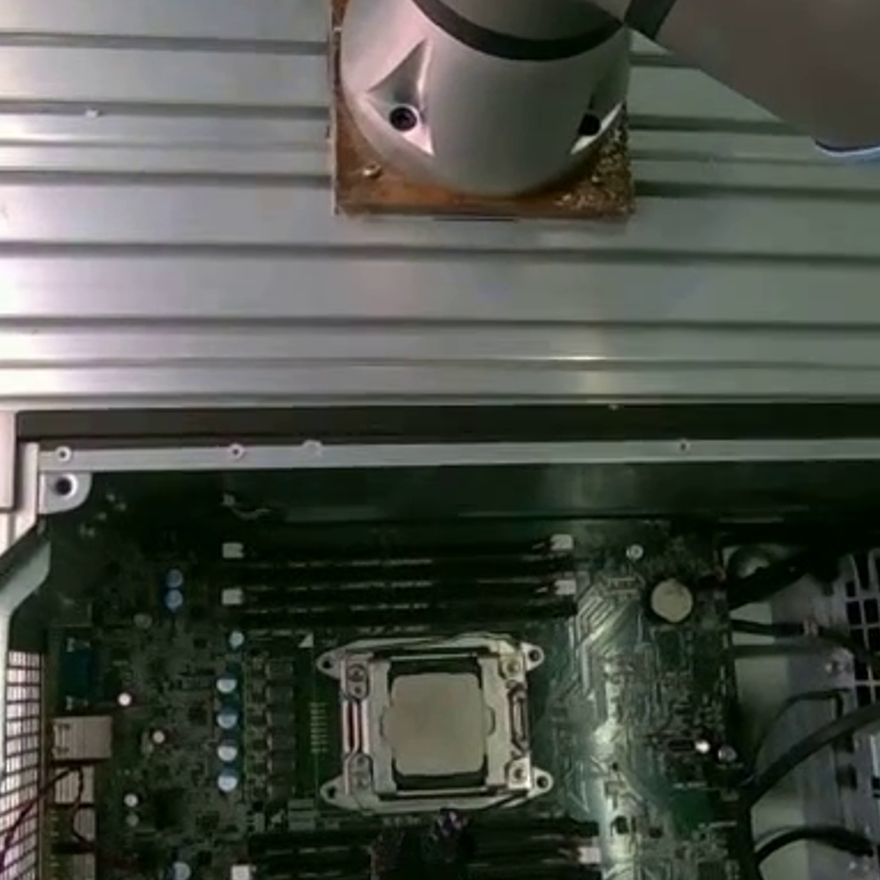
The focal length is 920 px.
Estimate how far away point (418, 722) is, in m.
0.404
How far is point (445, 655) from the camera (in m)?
0.411
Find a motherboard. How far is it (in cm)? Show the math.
Pixel: (277, 689)
Opposite edges: (49, 729), (733, 729)
Span in the image = 733 - 49 = 684 px
Physical span ≈ 30.4 cm
Depth = focal length * physical span / span in the image = 920 * 30.4 / 684 = 40.9 cm
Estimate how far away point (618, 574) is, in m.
0.432
